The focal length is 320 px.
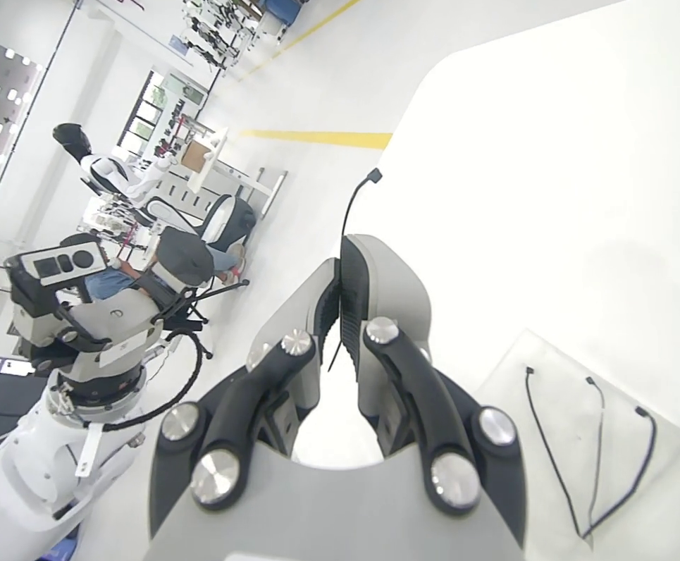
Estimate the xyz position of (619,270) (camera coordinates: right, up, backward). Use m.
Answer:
(0.196, 0.008, -0.222)

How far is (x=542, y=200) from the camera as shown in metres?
0.276

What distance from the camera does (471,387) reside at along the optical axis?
0.276 m

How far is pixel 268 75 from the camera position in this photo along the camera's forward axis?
13.993 feet

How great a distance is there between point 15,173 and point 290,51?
4898 millimetres

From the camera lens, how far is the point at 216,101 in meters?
5.728

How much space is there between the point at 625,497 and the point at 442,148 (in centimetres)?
36.0

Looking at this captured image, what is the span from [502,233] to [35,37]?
787.7 cm

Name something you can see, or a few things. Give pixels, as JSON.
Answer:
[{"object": "black zip tie", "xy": [373, 176]}, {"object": "clear sheet", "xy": [562, 414]}]

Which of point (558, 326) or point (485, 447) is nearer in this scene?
point (485, 447)

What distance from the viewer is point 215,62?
5.394m

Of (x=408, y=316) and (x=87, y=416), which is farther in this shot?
(x=87, y=416)

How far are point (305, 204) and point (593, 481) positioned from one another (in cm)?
211.5

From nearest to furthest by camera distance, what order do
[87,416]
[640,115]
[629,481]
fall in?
[629,481] < [640,115] < [87,416]

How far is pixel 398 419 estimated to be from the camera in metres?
0.081

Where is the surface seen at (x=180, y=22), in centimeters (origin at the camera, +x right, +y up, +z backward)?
(-287.1, 463.5, -524.3)

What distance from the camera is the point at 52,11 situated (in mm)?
4803

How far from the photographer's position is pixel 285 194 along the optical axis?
251.6cm
